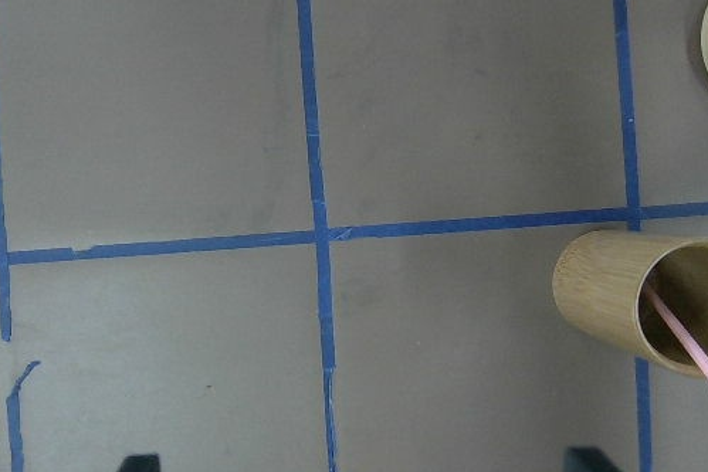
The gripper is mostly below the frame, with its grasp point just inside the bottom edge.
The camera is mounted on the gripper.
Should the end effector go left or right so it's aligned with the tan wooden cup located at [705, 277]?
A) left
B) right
B)
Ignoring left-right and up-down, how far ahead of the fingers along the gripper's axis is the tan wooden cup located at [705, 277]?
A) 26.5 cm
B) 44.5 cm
A)
